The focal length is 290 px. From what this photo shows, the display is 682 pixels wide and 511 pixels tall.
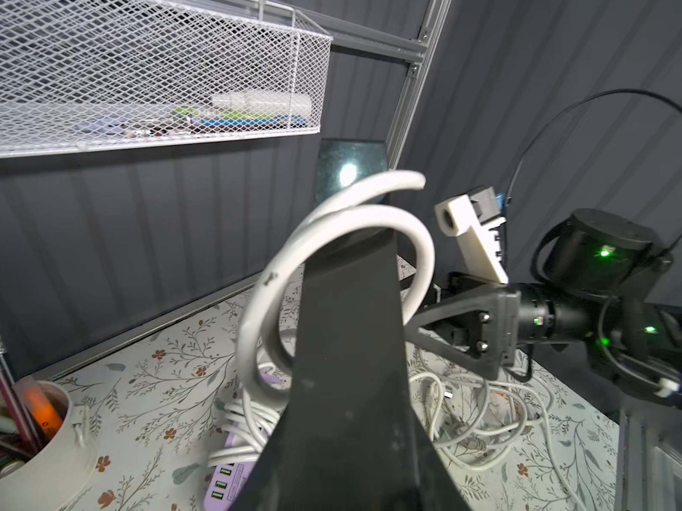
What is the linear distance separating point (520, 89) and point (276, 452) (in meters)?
0.70

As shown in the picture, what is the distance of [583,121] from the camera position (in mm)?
503

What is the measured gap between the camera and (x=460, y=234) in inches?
10.53

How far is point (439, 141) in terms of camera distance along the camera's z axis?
0.69m

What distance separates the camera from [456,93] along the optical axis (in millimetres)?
634

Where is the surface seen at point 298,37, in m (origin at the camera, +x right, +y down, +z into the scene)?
(-0.045, -0.217, 0.304)

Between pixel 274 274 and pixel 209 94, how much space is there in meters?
0.34

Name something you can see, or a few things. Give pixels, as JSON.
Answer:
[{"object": "power strip", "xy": [225, 487]}, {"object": "thick white cord", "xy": [266, 287]}]

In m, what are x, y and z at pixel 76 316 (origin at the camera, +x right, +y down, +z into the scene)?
(-0.396, 0.085, 0.436)

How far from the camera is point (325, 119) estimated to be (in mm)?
568

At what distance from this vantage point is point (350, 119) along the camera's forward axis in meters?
0.62

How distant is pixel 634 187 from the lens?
483 mm

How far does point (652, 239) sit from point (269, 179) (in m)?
0.52

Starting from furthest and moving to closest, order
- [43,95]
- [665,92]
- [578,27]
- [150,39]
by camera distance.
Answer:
[578,27]
[665,92]
[150,39]
[43,95]

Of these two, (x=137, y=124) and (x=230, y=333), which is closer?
(x=137, y=124)

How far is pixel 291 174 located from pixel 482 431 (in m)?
0.56

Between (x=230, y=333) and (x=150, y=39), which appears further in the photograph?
(x=230, y=333)

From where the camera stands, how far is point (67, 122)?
0.770ft
